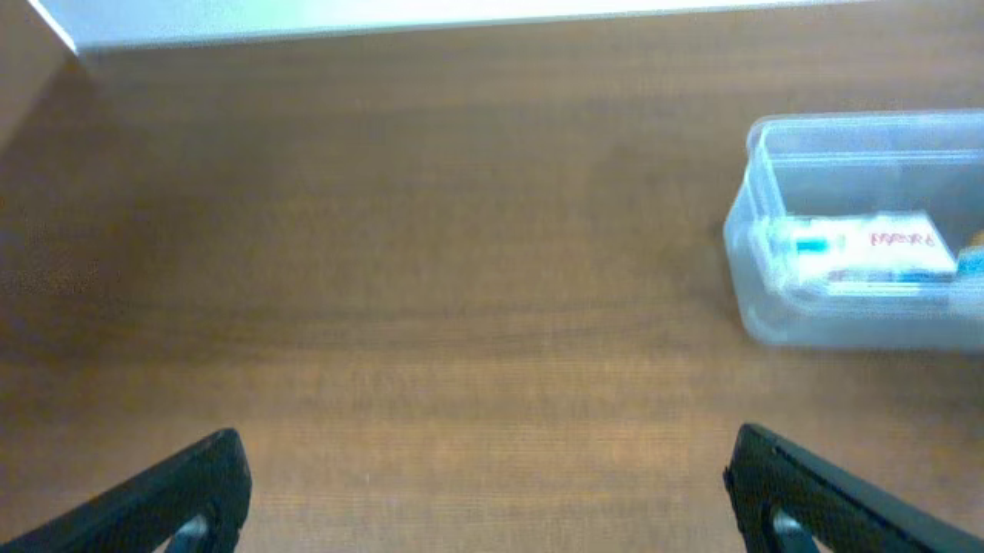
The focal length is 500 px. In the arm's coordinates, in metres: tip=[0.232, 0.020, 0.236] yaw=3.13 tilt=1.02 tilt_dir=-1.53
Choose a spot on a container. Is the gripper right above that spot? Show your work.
Container: at (866, 163)
Going straight down, the gripper lands at: (521, 547)
Error right in the image ≈ 0.255 m
Error up in the image ≈ 0.240 m
Image right, in the arm's axes = (cos(yaw), sin(yaw)) = (cos(3.13), sin(3.13)) = (-1.000, 0.012)
Image up, in the arm's axes = (-sin(yaw), cos(yaw)) = (-0.012, -1.000)
Move = error right · image right + error up · image up = 0.255 · (-1.000, 0.012) + 0.240 · (-0.012, -1.000) = (-0.258, -0.237) m
New position = tip + move = (0.232, 0.020) + (-0.258, -0.237) = (-0.026, -0.217) m
Length of the move = √((-0.258)² + (-0.237)²) = 0.350 m
Lined up (within 0.02 m)? 0.350 ≥ 0.02, so no
